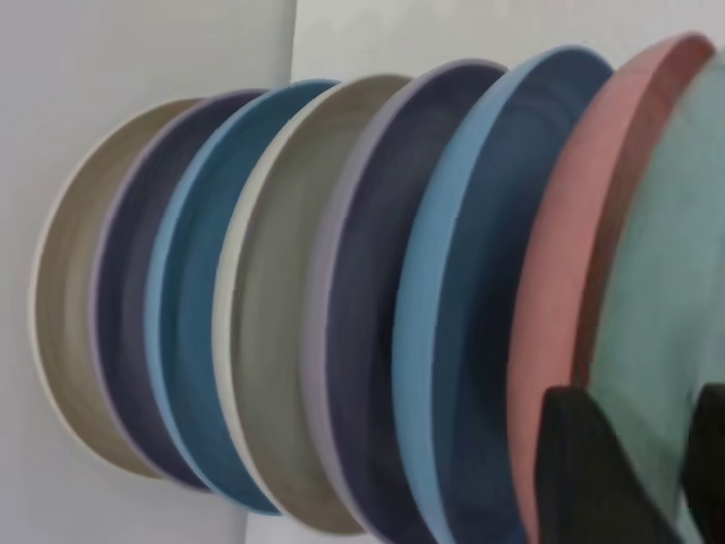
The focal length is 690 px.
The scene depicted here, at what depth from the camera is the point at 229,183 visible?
0.259 metres

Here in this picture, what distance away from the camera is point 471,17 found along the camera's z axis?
413 millimetres

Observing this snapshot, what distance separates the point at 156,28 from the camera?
1.258ft

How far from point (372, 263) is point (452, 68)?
7.5 centimetres

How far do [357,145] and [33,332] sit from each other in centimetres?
16.4

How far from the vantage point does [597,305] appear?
15.8 centimetres

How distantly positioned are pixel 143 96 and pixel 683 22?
0.284 m

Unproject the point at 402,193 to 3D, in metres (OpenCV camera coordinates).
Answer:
(0.010, -0.028, 0.224)

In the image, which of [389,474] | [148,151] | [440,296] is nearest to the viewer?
[440,296]

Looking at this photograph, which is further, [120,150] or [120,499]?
[120,499]

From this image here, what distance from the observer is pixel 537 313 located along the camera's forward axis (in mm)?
161

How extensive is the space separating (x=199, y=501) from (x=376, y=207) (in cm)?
31.7

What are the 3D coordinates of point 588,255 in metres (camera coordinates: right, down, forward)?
(0.049, -0.006, 0.157)

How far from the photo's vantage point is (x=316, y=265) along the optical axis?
20.8cm

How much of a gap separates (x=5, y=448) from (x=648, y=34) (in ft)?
1.262

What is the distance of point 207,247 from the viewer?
255mm

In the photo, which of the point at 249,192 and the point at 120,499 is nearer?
the point at 249,192

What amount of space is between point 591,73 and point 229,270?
140mm

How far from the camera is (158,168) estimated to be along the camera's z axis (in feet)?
0.904

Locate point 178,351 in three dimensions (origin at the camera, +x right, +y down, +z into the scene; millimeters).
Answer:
(-69, 26, 251)

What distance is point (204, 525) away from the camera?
0.465 meters

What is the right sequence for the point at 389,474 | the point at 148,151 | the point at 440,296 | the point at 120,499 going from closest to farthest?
the point at 440,296
the point at 389,474
the point at 148,151
the point at 120,499

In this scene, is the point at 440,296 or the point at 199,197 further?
the point at 199,197
